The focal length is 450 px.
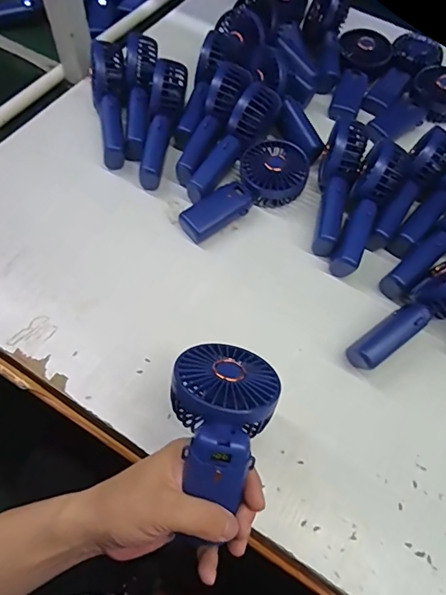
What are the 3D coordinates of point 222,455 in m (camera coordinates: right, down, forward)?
(-0.001, 0.110, 0.313)

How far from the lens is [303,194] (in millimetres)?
613

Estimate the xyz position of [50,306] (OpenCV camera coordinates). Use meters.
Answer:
(-0.192, 0.011, 0.502)

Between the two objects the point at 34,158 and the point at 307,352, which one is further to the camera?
the point at 34,158

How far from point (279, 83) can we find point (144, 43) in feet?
0.653

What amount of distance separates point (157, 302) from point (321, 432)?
0.227 m

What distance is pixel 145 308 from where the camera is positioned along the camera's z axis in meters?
0.513

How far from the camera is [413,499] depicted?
1.400ft

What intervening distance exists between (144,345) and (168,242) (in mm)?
143

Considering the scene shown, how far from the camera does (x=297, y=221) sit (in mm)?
585

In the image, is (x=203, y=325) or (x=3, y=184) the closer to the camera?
(x=203, y=325)

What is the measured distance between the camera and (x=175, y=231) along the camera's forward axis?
22.36 inches

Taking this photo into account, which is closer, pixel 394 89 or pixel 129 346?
pixel 129 346

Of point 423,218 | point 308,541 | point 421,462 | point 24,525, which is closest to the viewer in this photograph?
point 24,525

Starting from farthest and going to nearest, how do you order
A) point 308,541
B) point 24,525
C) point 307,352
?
point 307,352 → point 308,541 → point 24,525

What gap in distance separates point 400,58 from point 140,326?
0.597 meters

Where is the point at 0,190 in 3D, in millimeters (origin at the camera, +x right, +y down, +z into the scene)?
(-288, -139, 582)

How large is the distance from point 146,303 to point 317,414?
0.737ft

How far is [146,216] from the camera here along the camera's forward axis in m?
0.576

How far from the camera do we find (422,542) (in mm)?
410

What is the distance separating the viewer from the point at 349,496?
1.394ft

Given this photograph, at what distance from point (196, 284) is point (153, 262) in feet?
0.197

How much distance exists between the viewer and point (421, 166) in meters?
0.560
